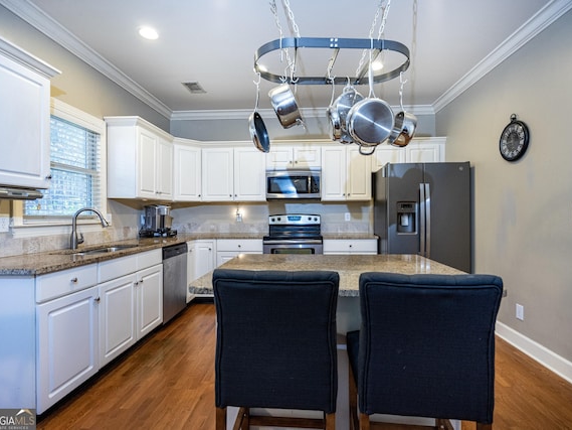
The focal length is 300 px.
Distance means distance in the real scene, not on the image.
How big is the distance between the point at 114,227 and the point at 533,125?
3978 mm

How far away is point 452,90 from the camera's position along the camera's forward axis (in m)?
3.50

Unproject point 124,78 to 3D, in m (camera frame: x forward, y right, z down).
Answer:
(3.26, -1.74, -1.47)

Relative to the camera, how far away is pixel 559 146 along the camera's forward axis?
2.08m

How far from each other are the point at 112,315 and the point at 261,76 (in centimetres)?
200

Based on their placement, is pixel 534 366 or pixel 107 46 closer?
pixel 534 366

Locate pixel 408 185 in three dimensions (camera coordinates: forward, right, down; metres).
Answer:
(3.16, 1.31, -0.31)

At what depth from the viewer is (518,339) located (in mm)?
2522

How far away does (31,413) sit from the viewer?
1.66 metres

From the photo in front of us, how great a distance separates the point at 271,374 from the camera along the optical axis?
111cm

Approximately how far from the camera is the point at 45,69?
1993 mm

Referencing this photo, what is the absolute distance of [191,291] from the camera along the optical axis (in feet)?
4.20

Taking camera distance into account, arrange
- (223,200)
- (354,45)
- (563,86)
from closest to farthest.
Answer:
1. (354,45)
2. (563,86)
3. (223,200)

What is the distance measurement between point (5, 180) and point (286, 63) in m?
2.43

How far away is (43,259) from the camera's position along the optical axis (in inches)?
77.3

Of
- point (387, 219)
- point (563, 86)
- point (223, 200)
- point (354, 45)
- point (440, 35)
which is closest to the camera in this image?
point (354, 45)

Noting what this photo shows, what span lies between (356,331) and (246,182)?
288 cm

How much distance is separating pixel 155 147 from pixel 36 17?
4.74 ft

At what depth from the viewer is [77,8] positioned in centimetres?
220

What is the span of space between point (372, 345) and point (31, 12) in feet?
10.1

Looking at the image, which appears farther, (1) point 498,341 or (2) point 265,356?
(1) point 498,341

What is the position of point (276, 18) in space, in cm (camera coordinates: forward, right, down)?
(227, -7, -149)

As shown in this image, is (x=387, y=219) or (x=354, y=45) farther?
(x=387, y=219)
